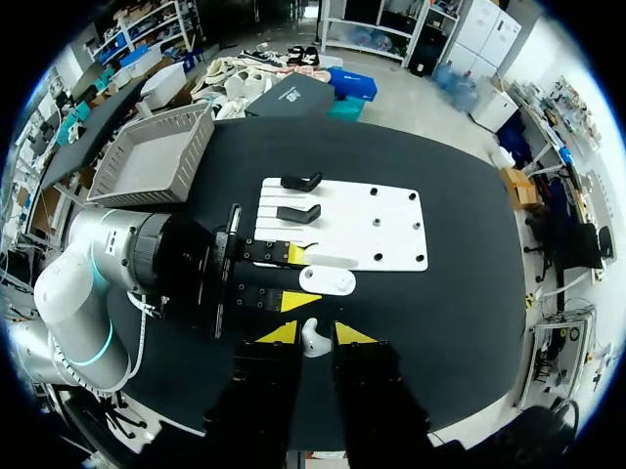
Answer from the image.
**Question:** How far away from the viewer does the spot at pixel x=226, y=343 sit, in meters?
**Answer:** 0.284 m

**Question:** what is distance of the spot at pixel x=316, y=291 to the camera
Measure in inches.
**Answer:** 7.0 in

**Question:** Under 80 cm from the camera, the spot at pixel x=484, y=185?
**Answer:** Yes

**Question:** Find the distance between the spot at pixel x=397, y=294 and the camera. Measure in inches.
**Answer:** 12.6 in

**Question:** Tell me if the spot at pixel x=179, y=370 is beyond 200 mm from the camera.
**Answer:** Yes

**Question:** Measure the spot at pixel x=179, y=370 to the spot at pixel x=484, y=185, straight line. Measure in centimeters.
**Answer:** 82.2 cm

